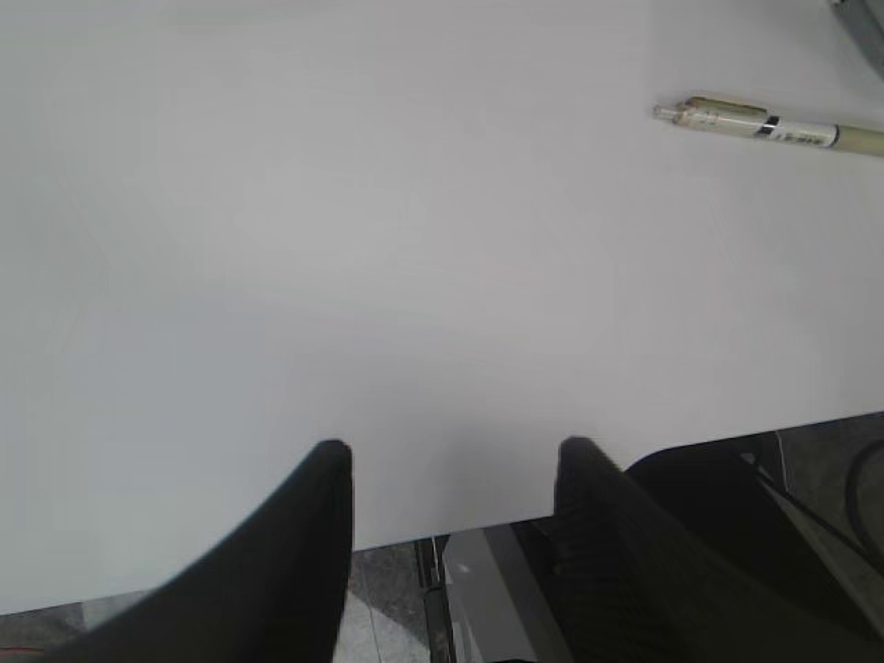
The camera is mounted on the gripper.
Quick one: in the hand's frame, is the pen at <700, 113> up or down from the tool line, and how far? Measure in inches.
up: 1.6in
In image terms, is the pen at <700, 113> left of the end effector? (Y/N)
N
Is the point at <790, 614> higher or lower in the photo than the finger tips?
lower
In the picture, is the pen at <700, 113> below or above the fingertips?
above
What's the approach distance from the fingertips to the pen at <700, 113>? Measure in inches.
10.1in
